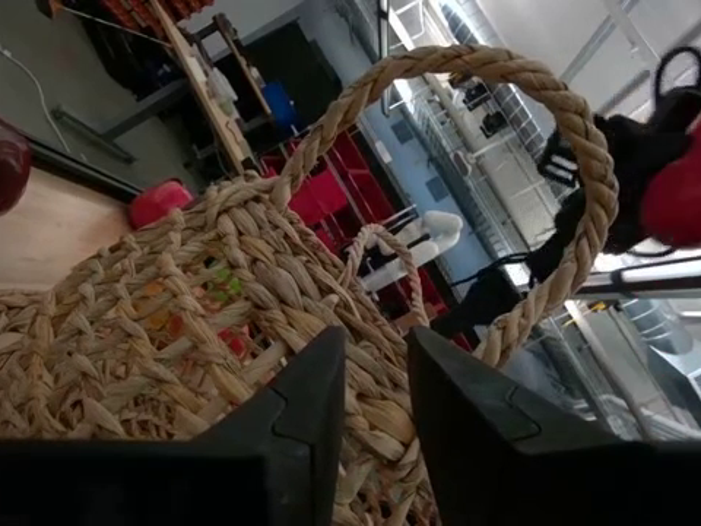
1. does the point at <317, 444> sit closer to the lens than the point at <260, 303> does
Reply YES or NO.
YES
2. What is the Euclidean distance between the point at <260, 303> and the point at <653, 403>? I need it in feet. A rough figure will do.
In the real scene, the point at <260, 303> and the point at <653, 403> are separated by 16ft, point to point.
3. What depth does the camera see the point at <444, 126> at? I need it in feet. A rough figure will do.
The point at <444, 126> is at a depth of 15ft.
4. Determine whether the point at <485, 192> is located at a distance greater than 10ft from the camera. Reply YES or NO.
YES
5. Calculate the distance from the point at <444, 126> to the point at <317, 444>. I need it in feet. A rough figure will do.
The point at <317, 444> lies at a distance from the point at <444, 126> of about 16ft.
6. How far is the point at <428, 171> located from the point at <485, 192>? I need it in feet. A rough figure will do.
The straight-line distance between the point at <428, 171> and the point at <485, 192> is 2ft.
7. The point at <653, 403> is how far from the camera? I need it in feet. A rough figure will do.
The camera sees the point at <653, 403> at a depth of 14ft.
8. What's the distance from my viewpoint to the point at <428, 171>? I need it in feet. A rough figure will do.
From the viewpoint of this photo, the point at <428, 171> is 15ft away.
